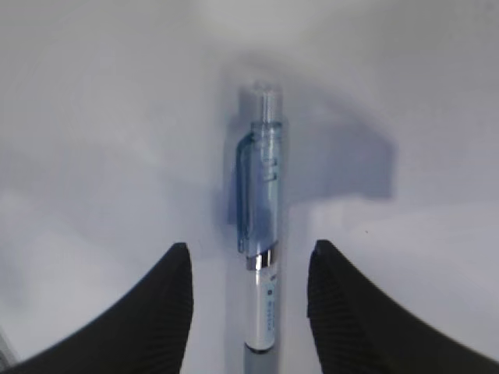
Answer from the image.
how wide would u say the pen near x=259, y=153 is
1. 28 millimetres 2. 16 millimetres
2. 16 millimetres
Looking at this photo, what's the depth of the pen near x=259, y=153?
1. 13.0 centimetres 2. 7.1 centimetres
1. 13.0 centimetres
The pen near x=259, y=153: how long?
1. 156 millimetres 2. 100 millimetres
2. 100 millimetres
